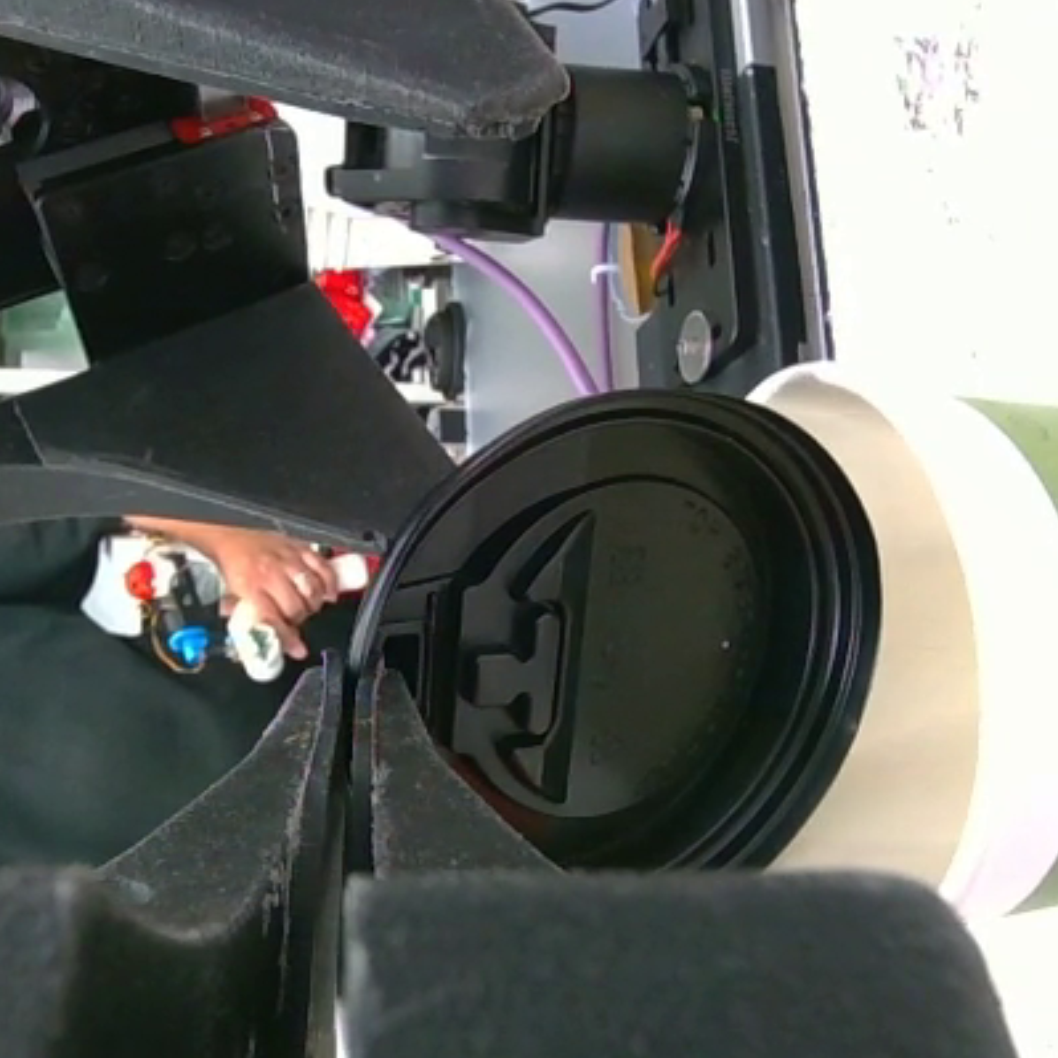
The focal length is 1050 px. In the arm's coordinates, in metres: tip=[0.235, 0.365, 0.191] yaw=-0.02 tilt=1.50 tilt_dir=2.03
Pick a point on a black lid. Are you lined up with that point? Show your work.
Black lid: pixel (621, 613)
Spot straight below the gripper: (500, 684)
Offset right in the picture ≈ 0.000 m
Offset up in the picture ≈ 0.011 m
Picture right, in the arm's axes = (cos(yaw), sin(yaw)) = (cos(-0.02), sin(-0.02)) = (1.000, -0.020)
Picture up, in the arm's axes = (-sin(yaw), cos(yaw)) = (0.020, 1.000)
Move = offset right × picture right + offset up × picture up = 0.000 × (1.000, -0.020) + 0.011 × (0.020, 1.000) = (0.000, 0.011) m
Goal = tip + move = (0.235, 0.365) + (0.000, 0.011) = (0.235, 0.376) m
Distance to move = √(0.000² + 0.011²) = 0.011 m
Lined up (within 0.02 m)? 0.011 < 0.02, so yes
